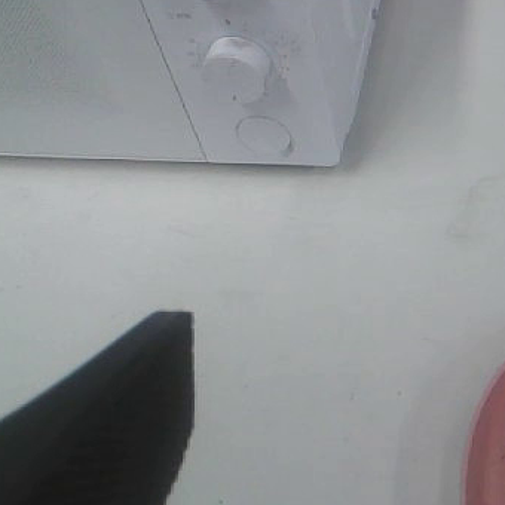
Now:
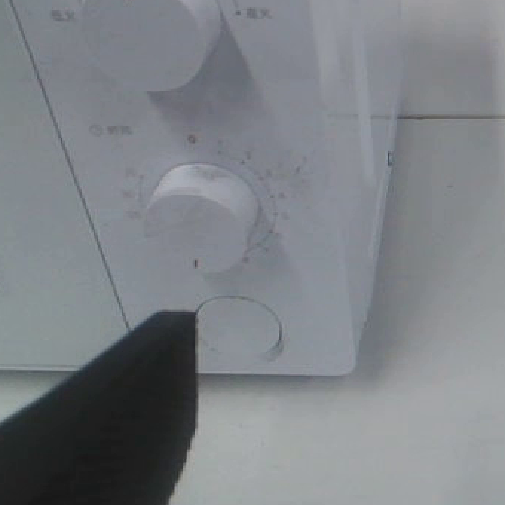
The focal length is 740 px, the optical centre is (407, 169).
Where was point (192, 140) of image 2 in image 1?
[227, 22]
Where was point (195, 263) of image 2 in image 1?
[234, 97]
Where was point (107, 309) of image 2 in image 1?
[181, 121]
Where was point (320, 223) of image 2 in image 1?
[309, 73]
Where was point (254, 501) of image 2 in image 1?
[278, 236]
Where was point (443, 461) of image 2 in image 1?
[392, 217]
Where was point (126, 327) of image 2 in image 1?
[195, 133]
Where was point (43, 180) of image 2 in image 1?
[139, 44]
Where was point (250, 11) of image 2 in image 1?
out of view
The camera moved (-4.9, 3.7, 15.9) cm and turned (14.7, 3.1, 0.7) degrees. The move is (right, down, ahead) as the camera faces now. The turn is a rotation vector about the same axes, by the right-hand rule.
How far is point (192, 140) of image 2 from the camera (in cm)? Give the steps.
Match in image 1: (227, 22)
Lens distortion: small
With the camera's turn undone = (227, 22) rotated by (-14.7, -3.1, -0.7) degrees = (187, 216)
Parallax in y = 216 - 140 = 76 px
Pixels from centre = 216 - 169 = 47 px
Depth = (focal length · move down - pixels from centre · move ahead) / parallax = (740 · 3.7 - 47 · 15.9) / 76 = (2738 - 747.3) / 76 = 1990.7 / 76 = 26.2 cm
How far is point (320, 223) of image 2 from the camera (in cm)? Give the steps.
Match in image 1: (309, 73)
Lens distortion: small
With the camera's turn undone = (309, 73) rotated by (-14.7, -3.1, -0.7) degrees = (268, 265)
Parallax in x = 268 - 320 = -52 px
Pixels from centre = 268 - 407 = -139 px
Depth = (focal length · move right - pixels from centre · move ahead) / parallax = (740 · (-4.9) - (-139) · 15.9) / (-52) = (-3626 - (-2210.1)) / (-52) = -1415.9 / (-52) = 27.2 cm
